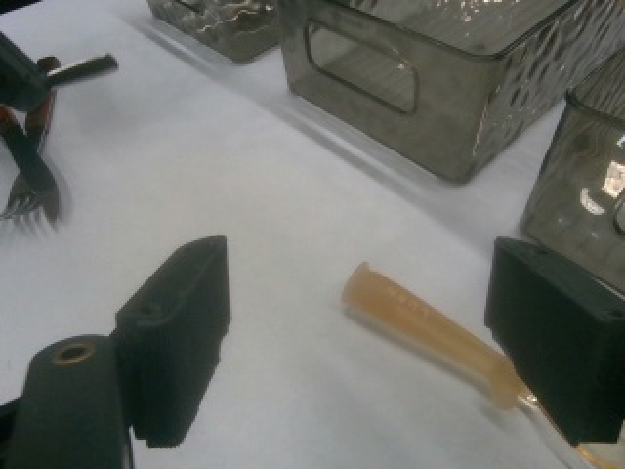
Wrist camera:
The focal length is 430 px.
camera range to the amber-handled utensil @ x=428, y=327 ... 6.8 inches
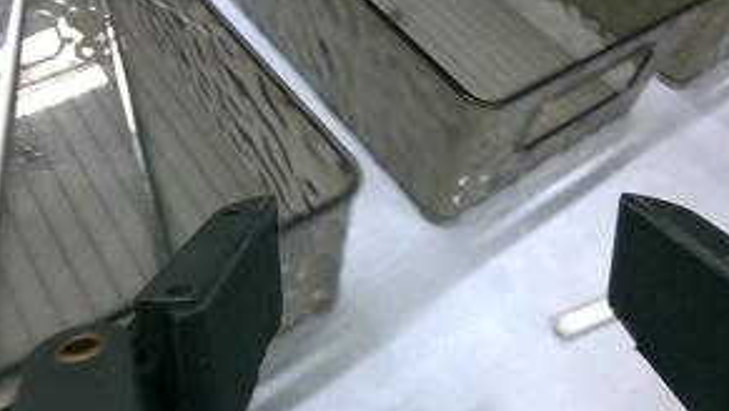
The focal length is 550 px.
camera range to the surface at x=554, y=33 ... 12.6 inches
